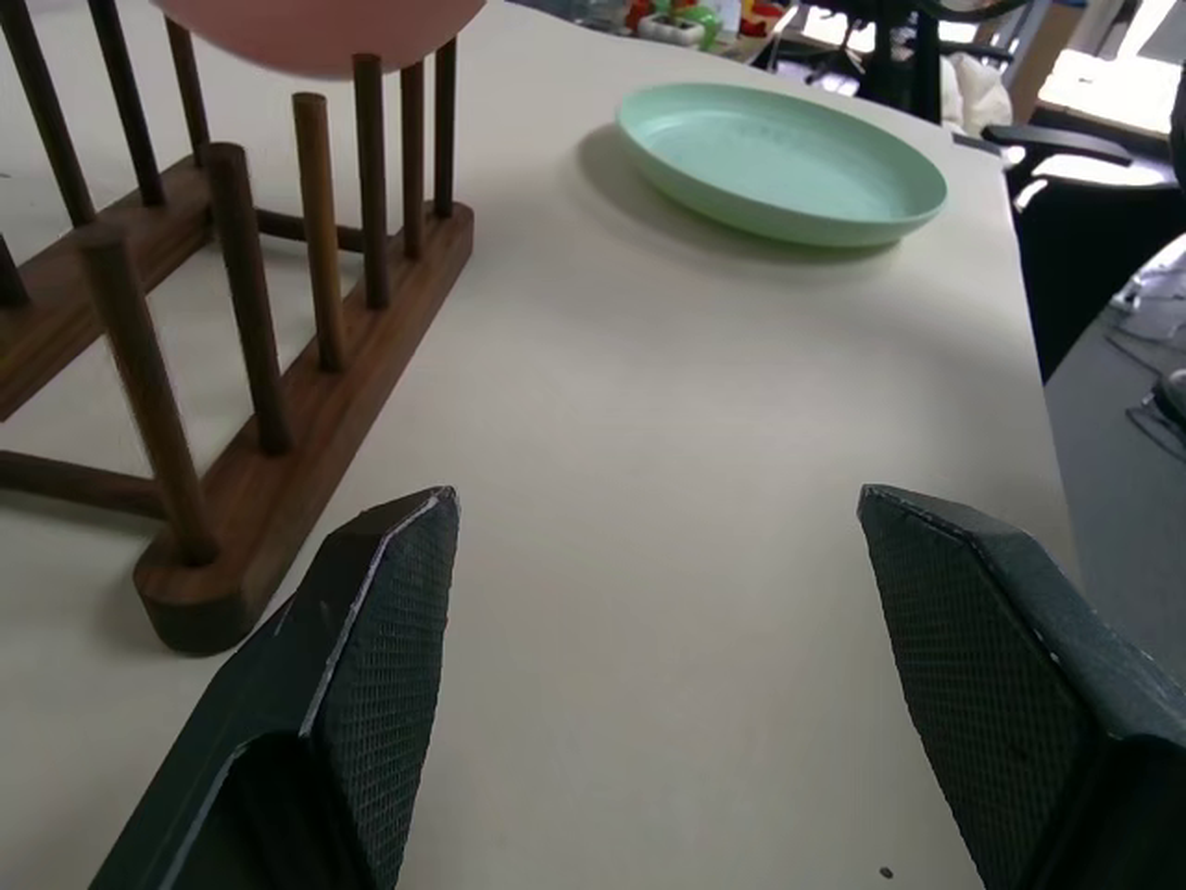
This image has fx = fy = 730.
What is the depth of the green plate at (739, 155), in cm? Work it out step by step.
Actual span ≈ 19.3 cm
Opposite edges: (620, 121), (935, 211)
Span in the image = sqrt((935 - 620)^2 + (211 - 121)^2) = 328 px
Distance = focal length * actual span / span in the image = 730 * 19.3 / 328 = 43.0 cm
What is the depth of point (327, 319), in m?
0.212
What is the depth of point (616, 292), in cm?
32.0
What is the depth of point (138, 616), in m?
0.172
